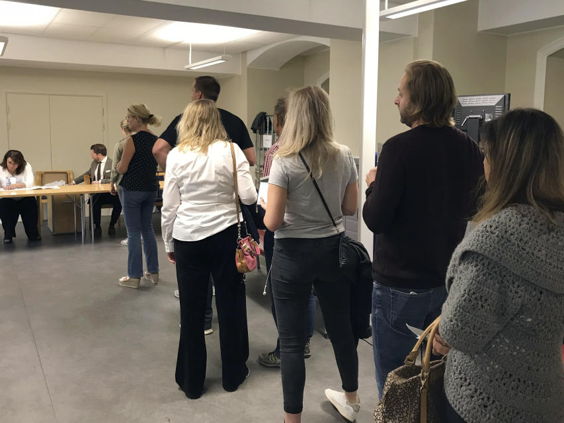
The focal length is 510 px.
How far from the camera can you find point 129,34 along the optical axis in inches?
290

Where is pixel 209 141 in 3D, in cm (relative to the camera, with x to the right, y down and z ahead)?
(-35, -34, 246)

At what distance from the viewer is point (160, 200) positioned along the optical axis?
7.55 metres

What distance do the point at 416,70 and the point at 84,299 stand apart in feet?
11.5

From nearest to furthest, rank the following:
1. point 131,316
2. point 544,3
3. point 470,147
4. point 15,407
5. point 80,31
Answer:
1. point 470,147
2. point 15,407
3. point 131,316
4. point 544,3
5. point 80,31

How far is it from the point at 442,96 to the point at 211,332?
2394 mm

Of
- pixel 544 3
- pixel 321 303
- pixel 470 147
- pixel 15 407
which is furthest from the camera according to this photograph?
pixel 544 3

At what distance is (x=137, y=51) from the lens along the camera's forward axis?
839 cm

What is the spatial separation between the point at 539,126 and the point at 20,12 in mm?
6478

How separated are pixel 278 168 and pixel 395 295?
0.64 m

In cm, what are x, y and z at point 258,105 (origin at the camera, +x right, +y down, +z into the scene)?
(-42, -187, 903)

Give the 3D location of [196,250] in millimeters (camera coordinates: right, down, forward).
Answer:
(-411, 185, 2456)

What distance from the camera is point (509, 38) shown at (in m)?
5.73

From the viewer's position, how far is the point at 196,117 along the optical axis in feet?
8.11

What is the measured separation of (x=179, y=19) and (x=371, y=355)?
3.20 m

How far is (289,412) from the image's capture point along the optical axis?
7.00 feet

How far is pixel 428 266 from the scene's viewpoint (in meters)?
1.73

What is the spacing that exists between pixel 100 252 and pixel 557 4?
17.7ft

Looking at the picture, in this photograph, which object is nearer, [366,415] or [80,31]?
[366,415]

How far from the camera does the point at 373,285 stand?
6.26 feet

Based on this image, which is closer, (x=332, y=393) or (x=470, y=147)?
(x=470, y=147)

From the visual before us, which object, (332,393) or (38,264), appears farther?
(38,264)

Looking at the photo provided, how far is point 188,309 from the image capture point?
8.28 ft
